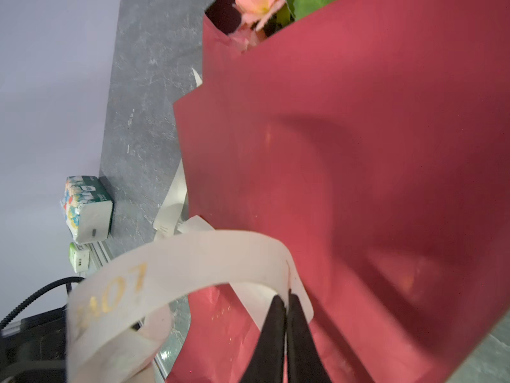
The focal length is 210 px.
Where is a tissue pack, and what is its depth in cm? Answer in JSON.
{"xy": [87, 209], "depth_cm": 42.8}
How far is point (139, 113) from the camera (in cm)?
38.5
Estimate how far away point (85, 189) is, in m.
0.47
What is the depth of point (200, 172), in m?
0.20
